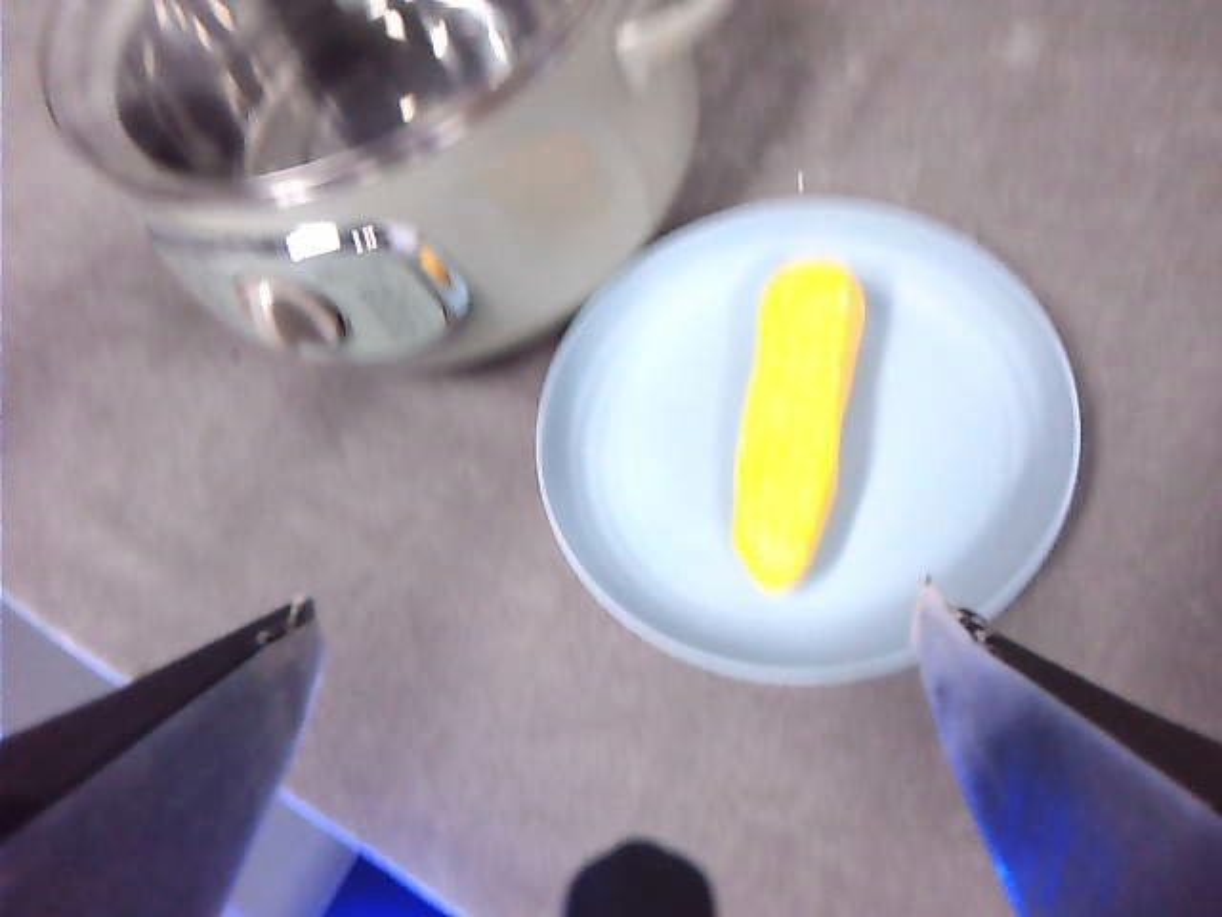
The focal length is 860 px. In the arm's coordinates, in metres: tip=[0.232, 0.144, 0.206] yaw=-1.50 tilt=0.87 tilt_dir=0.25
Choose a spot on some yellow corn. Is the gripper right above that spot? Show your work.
Yellow corn: pixel (812, 306)
Where the gripper would land: (734, 780)
Gap right in the picture ≈ 0.041 m
Gap up in the picture ≈ 0.163 m
Picture right, in the arm's axes = (cos(yaw), sin(yaw)) = (cos(-1.50), sin(-1.50)) = (0.071, -0.997)
Picture up, in the arm's axes = (-sin(yaw), cos(yaw)) = (0.997, 0.071)
Move = gap right · picture right + gap up · picture up = 0.041 · (0.071, -0.997) + 0.163 · (0.997, 0.071) = (0.165, -0.029) m
Target = tip + move = (0.232, 0.144) + (0.165, -0.029) = (0.397, 0.115) m
Length of the move = √(0.165² + (-0.029)²) = 0.168 m
Lined up (within 0.02 m)? 0.168 ≥ 0.02, so no
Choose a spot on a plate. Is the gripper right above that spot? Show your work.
Plate: pixel (961, 447)
Where the gripper would land: (734, 780)
Gap right in the picture ≈ 0.092 m
Gap up in the picture ≈ 0.117 m
Picture right, in the arm's axes = (cos(yaw), sin(yaw)) = (cos(-1.50), sin(-1.50)) = (0.071, -0.997)
Picture up, in the arm's axes = (-sin(yaw), cos(yaw)) = (0.997, 0.071)
Move = gap right · picture right + gap up · picture up = 0.092 · (0.071, -0.997) + 0.117 · (0.997, 0.071) = (0.123, -0.083) m
Target = tip + move = (0.232, 0.144) + (0.123, -0.083) = (0.355, 0.061) m
Length of the move = √(0.123² + (-0.083)²) = 0.148 m
Lined up (within 0.02 m)? 0.148 ≥ 0.02, so no
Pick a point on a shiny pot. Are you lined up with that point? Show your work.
Shiny pot: pixel (375, 180)
Where the gripper would land: (734, 780)
Gap right in the picture ≈ -0.096 m
Gap up in the picture ≈ 0.168 m
Picture right, in the arm's axes = (cos(yaw), sin(yaw)) = (cos(-1.50), sin(-1.50)) = (0.071, -0.997)
Picture up, in the arm's axes = (-sin(yaw), cos(yaw)) = (0.997, 0.071)
Move = gap right · picture right + gap up · picture up = -0.096 · (0.071, -0.997) + 0.168 · (0.997, 0.071) = (0.161, 0.108) m
Target = tip + move = (0.232, 0.144) + (0.161, 0.108) = (0.393, 0.252) m
Length of the move = √(0.161² + 0.108²) = 0.194 m
Lined up (within 0.02 m)? 0.194 ≥ 0.02, so no
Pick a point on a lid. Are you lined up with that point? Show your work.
Lid: pixel (273, 100)
Where the gripper would land: (734, 780)
Gap right in the picture ≈ -0.196 m
Gap up in the picture ≈ 0.295 m
Picture right, in the arm's axes = (cos(yaw), sin(yaw)) = (cos(-1.50), sin(-1.50)) = (0.071, -0.997)
Picture up, in the arm's axes = (-sin(yaw), cos(yaw)) = (0.997, 0.071)
Move = gap right · picture right + gap up · picture up = -0.196 · (0.071, -0.997) + 0.295 · (0.997, 0.071) = (0.280, 0.216) m
Target = tip + move = (0.232, 0.144) + (0.280, 0.216) = (0.512, 0.360) m
Length of the move = √(0.280² + 0.216²) = 0.354 m
Lined up (within 0.02 m)? 0.354 ≥ 0.02, so no
